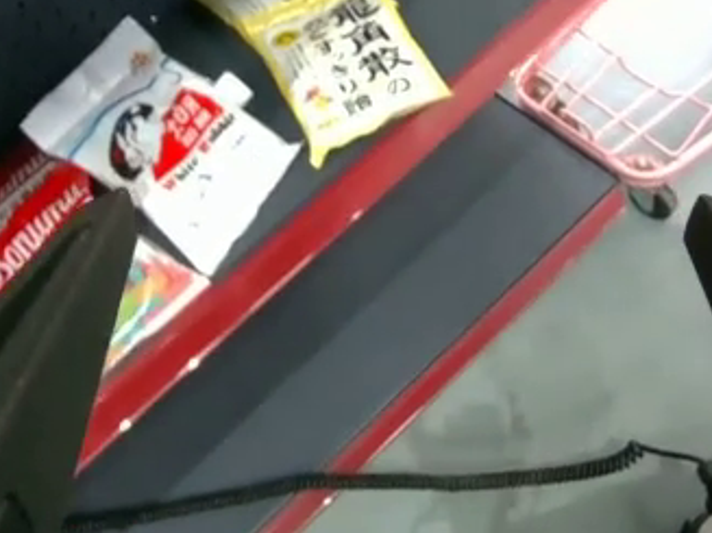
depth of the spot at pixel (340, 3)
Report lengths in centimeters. 67.4
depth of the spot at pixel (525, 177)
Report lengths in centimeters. 104.5
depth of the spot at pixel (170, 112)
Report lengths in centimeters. 62.3
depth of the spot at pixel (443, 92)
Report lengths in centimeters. 60.6
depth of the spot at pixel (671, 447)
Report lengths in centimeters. 95.8
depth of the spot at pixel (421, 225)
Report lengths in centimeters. 104.4
